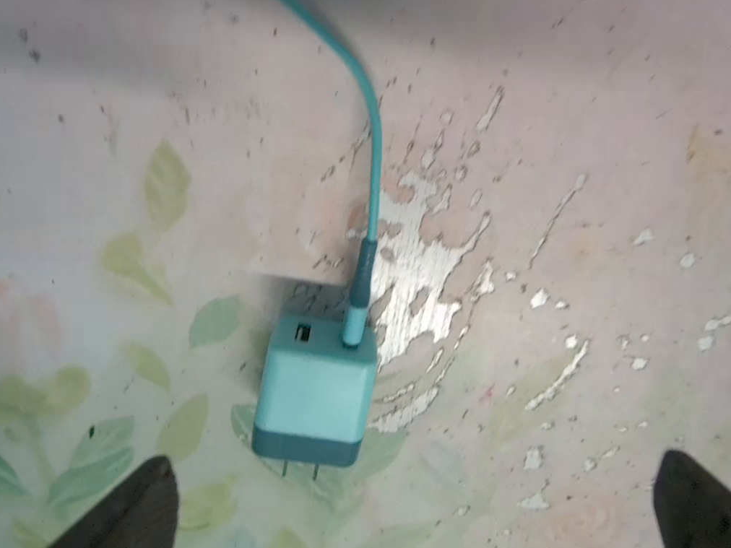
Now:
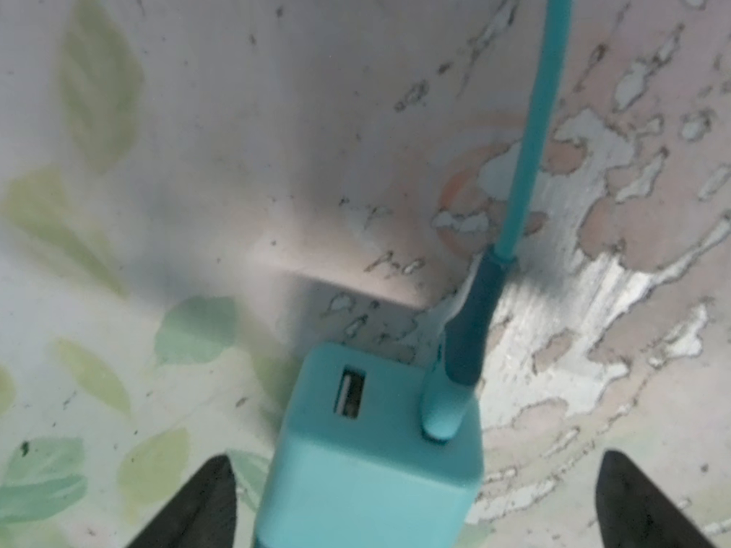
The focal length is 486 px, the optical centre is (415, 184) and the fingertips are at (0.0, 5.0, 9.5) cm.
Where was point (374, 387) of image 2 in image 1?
[316, 331]
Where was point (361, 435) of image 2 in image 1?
[310, 347]
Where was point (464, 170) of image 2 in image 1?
[358, 206]
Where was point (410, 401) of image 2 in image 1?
[336, 332]
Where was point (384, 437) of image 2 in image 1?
[323, 347]
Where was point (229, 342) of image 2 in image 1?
[236, 325]
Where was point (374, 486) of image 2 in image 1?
[319, 375]
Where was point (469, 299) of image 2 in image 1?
[359, 260]
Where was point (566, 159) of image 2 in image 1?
[406, 195]
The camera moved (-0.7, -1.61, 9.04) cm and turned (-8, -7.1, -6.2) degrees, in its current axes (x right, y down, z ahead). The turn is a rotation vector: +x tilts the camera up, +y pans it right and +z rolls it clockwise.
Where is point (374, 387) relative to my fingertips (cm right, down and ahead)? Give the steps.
Match in image 1: (316, 331)
Lens distortion: small
Corrected for the turn = (316, 331) rotated by (8, 7.1, 6.2) degrees = (369, 250)
Shift in y = 250 - 387 = -137 px
Pixels from centre = 250 - 184 = 66 px
Depth = (focal length * move down - pixels from centre * move ahead) / shift = (486 * (-1.61) - 66 * 9.04) / (-137) = (-782.46 - 596.64) / (-137) = -1379.1 / (-137) = 10.1 cm
Right of the camera ~ -0.8 cm
Down from the camera ~ 3.9 cm
Offset = (right, down, depth) - fingertips = (-0.8, 3.9, 10.1) - (0.0, 5.0, 9.5) = (-0.8, -1.1, 0.6) cm
If I closed now, would that point be between the fingertips? maybe
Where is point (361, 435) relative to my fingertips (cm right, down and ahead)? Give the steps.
Match in image 1: (310, 347)
Lens distortion: small
Corrected for the turn = (310, 347) rotated by (8, 7.1, 6.2) degrees = (362, 264)
Shift in y = 264 - 435 = -171 px
Pixels from centre = 264 - 184 = 80 px
Depth = (focal length * move down - pixels from centre * move ahead) / shift = (486 * (-1.61) - 80 * 9.04) / (-171) = (-782.46 - 723.2) / (-171) = -1505.66 / (-171) = 8.8 cm
Right of the camera ~ -1.0 cm
Down from the camera ~ 4.2 cm
Offset = (right, down, depth) - fingertips = (-1.0, 4.2, 8.8) - (0.0, 5.0, 9.5) = (-1.0, -0.8, -0.7) cm
If I closed now, would that point be between the fingertips? maybe
